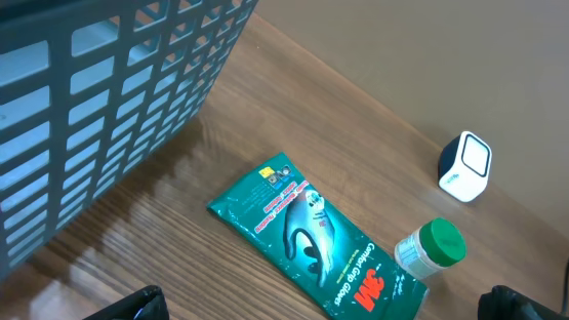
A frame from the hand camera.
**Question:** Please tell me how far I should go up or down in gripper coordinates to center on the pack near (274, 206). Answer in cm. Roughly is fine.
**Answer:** 13 cm down

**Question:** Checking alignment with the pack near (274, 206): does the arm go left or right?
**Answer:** left

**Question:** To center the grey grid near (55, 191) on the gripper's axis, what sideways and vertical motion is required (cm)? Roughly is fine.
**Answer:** 19 cm to the left; 3 cm down

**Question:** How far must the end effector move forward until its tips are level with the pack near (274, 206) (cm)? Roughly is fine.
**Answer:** approx. 29 cm

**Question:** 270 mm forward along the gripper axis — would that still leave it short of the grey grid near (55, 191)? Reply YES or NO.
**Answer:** NO

